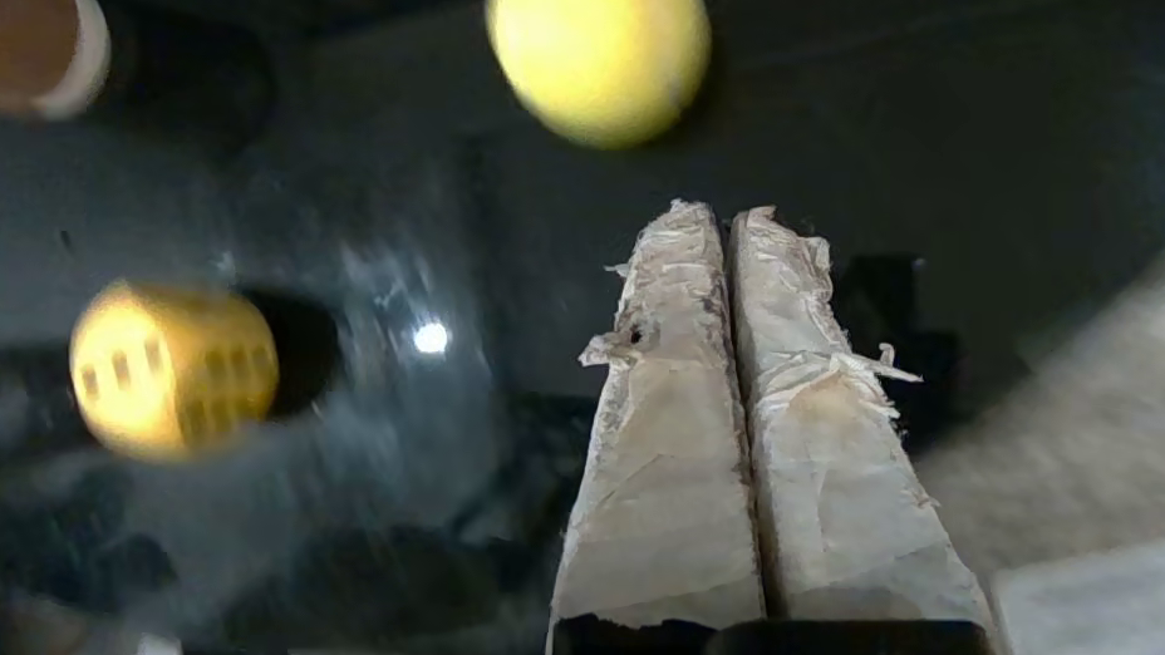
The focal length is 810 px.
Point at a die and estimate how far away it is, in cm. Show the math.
Location: (175, 365)
Endpoints: (165, 460), (181, 287)
Apparent size = sqrt((181 - 165)**2 + (460 - 287)**2) = 174 px
Real size ~ 6.4 cm
Depth = focal length * real size / apparent size = 810 * 6.4 / 174 = 29.8 cm
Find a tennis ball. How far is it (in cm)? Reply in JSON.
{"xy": [598, 24], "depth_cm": 23.1}
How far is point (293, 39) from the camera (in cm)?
33.5
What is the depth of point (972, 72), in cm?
26.1
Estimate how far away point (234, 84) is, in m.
0.342
